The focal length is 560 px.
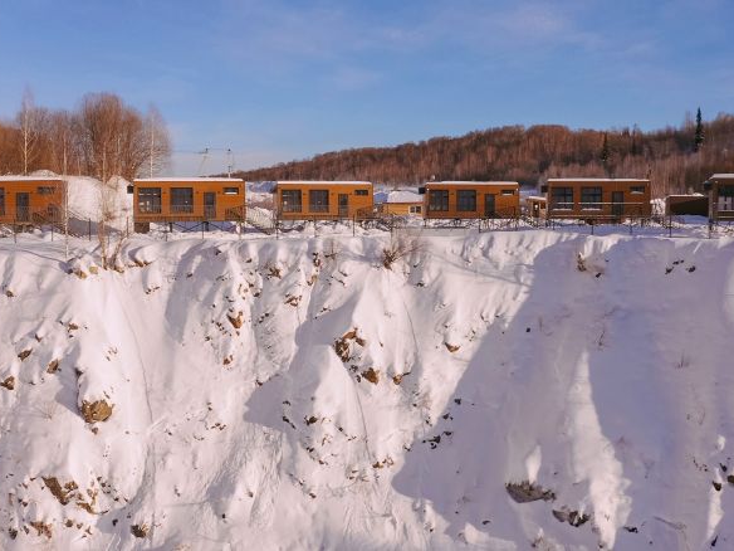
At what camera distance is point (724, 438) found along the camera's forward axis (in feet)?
61.4

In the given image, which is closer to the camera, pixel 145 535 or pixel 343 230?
pixel 145 535

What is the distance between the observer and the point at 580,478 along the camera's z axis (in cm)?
1851

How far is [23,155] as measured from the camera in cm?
6695

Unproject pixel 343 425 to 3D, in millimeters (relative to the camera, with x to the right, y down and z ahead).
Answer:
(-843, 5626, 21257)

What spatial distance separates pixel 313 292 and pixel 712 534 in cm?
1757

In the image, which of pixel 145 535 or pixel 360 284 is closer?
pixel 145 535

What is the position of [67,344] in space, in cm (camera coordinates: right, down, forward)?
(-1220, 280, 2395)

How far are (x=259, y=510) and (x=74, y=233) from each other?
94.6ft

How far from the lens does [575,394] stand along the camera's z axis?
2090 centimetres

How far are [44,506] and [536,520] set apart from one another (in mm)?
16780

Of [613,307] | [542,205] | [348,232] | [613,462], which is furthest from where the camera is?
[542,205]

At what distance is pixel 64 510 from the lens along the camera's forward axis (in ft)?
66.5

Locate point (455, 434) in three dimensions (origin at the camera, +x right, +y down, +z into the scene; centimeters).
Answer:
(335, 599, 2109)

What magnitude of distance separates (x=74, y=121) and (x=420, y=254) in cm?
6272

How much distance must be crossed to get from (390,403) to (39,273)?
17.3m

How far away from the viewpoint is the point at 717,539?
1694 centimetres

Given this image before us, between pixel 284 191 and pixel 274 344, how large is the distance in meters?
20.1

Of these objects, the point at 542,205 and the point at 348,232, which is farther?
the point at 542,205

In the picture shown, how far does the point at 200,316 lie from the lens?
25.5 meters

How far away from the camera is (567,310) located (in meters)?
24.1

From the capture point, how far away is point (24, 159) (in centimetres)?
6430

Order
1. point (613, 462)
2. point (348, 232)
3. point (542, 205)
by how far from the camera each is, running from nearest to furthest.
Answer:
1. point (613, 462)
2. point (348, 232)
3. point (542, 205)
